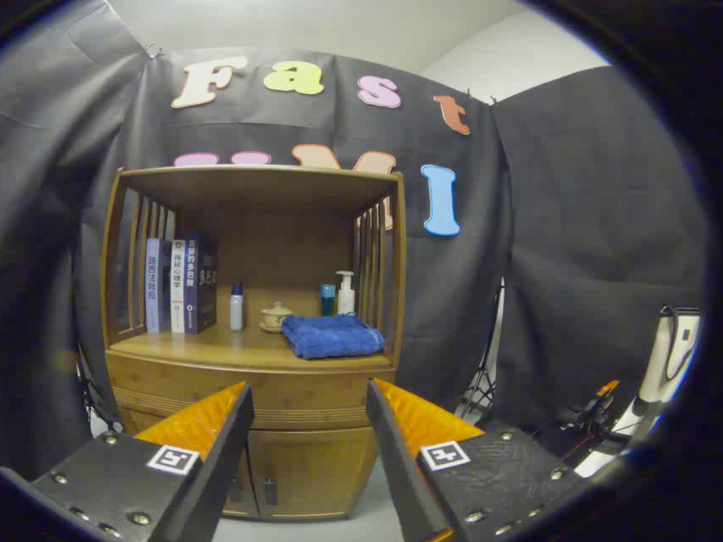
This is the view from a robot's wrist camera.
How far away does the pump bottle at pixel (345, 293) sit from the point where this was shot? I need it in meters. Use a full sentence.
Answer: The pump bottle at pixel (345, 293) appears at a camera distance of 0.724 m.
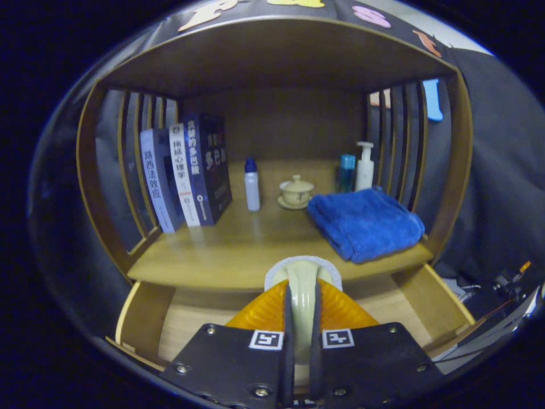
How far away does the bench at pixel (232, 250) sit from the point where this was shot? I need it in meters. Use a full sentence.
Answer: The bench at pixel (232, 250) appears at a camera distance of 0.310 m.
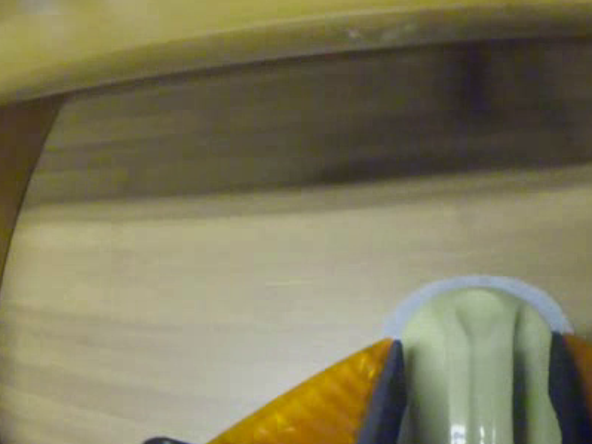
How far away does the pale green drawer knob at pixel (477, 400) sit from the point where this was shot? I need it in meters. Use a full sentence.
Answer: The pale green drawer knob at pixel (477, 400) appears at a camera distance of 0.117 m.
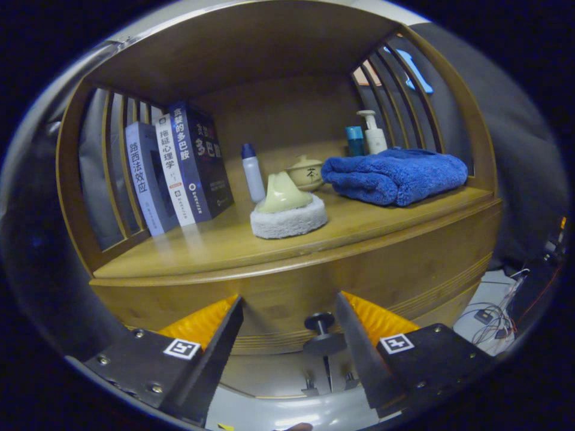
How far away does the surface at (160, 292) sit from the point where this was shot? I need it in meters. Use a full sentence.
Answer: The surface at (160, 292) appears at a camera distance of 0.140 m.
